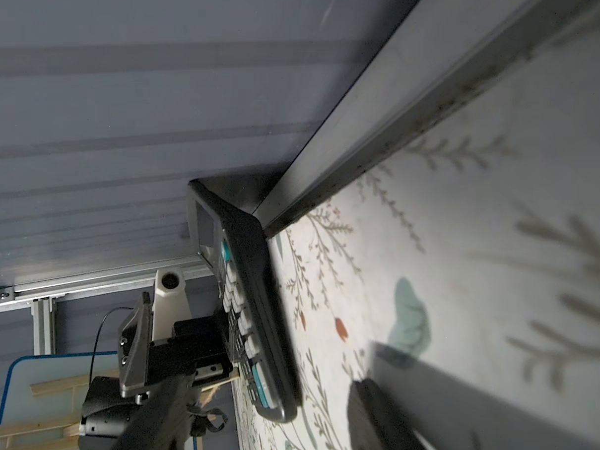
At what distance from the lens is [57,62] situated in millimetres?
67

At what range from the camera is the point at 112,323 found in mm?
704

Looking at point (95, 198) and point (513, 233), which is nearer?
point (513, 233)

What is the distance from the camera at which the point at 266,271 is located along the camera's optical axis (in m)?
0.189

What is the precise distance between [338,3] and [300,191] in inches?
3.64

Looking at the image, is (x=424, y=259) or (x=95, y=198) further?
(x=95, y=198)

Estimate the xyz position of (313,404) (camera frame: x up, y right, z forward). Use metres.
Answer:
(-0.072, 0.005, 0.150)

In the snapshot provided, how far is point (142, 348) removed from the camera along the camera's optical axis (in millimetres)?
298

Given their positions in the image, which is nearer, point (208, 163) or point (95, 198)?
point (208, 163)

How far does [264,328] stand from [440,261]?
0.422 ft

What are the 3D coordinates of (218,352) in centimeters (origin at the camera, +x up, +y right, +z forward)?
(-13.3, -9.4, 38.0)

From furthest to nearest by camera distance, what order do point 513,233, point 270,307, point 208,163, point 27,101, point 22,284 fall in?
point 22,284, point 270,307, point 208,163, point 27,101, point 513,233

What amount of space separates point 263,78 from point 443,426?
8.7cm

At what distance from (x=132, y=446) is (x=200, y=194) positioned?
0.138 metres

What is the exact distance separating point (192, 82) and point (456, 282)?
0.250 ft

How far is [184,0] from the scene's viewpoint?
6.0 cm

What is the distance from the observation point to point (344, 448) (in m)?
0.122

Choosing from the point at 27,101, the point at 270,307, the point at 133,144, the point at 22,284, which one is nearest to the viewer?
the point at 27,101

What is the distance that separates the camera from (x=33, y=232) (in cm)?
25.5

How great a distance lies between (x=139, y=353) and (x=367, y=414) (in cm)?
27.7

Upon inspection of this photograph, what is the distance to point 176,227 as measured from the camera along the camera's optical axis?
0.360 metres

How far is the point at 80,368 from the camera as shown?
553 mm

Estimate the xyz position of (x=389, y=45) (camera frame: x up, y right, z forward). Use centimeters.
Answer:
(4.2, 2.2, 8.4)
